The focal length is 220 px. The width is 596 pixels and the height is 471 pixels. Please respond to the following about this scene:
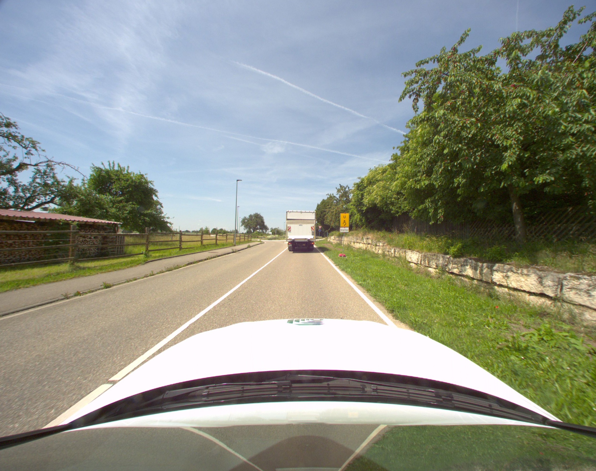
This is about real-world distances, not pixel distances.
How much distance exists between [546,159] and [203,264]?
12.9m

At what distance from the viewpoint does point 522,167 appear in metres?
6.07

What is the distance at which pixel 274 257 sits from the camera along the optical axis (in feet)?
52.8

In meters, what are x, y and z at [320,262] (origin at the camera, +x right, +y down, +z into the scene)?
(1.03, 1.59, 12.63)

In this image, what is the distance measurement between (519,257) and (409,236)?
7.52m

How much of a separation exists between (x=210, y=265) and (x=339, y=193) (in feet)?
74.9

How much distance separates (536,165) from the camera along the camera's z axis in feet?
16.5

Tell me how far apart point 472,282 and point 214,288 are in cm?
717

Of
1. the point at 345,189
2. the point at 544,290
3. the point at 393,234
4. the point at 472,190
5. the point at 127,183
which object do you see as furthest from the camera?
the point at 345,189

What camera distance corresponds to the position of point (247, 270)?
10.1 meters

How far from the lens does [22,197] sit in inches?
560

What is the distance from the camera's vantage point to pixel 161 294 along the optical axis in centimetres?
582

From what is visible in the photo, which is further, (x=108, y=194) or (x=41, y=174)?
(x=108, y=194)

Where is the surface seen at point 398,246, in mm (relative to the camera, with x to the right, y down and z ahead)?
(5301, 668, 12222)

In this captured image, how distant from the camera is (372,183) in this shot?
17.6 m

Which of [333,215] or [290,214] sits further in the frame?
[333,215]

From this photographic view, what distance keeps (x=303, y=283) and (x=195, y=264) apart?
287 inches

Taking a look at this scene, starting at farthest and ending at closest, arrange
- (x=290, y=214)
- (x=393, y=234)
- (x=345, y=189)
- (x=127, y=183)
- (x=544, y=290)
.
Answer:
(x=345, y=189) > (x=127, y=183) > (x=290, y=214) > (x=393, y=234) > (x=544, y=290)

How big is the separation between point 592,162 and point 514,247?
2.58m

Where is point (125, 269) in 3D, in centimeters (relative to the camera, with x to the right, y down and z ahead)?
(-754, 148, 953)

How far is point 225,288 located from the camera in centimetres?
661

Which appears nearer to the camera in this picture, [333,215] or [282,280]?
[282,280]

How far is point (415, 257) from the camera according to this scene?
9860mm
